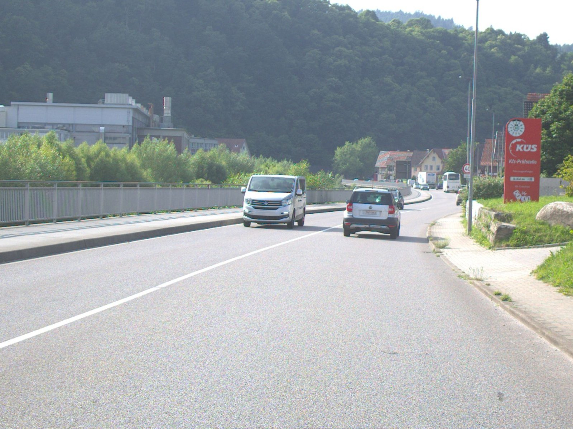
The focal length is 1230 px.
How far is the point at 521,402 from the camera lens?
28.6ft

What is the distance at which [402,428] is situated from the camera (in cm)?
761

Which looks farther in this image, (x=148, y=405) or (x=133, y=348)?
(x=133, y=348)

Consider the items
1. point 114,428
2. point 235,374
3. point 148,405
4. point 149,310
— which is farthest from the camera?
point 149,310

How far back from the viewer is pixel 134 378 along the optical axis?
362 inches

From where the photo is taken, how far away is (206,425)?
752cm

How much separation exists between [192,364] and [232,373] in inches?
21.0

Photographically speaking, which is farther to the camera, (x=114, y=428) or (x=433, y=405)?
(x=433, y=405)

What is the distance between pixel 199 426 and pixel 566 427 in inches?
92.0

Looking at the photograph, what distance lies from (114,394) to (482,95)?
3434 cm

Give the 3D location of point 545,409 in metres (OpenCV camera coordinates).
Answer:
(1.77, 1.33, 8.37)

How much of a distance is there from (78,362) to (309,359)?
1.97 m

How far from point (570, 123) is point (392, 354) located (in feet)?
203

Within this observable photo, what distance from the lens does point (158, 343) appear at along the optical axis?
11268mm

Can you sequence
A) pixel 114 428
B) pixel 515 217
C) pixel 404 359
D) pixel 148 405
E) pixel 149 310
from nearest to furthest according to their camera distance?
pixel 114 428, pixel 148 405, pixel 404 359, pixel 149 310, pixel 515 217

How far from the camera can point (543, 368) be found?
34.1ft

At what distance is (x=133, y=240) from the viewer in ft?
94.0

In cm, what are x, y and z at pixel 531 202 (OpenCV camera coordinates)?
(687, -35, 3437)

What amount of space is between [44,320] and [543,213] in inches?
862

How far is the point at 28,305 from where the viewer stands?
14.2 metres

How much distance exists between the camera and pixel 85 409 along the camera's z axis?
312 inches

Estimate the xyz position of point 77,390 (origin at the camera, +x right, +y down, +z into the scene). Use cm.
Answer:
(-146, 123, 860)

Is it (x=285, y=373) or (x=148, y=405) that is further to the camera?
(x=285, y=373)
